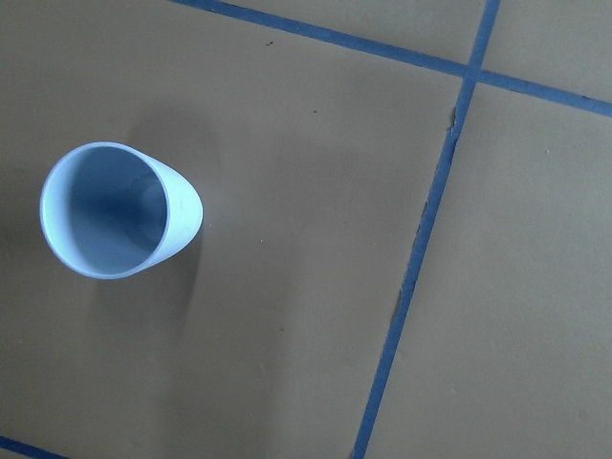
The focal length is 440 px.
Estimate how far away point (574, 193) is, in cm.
34.1
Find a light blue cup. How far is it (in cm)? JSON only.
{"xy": [120, 210], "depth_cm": 33.3}
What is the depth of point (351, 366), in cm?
35.5
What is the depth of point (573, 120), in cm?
33.9
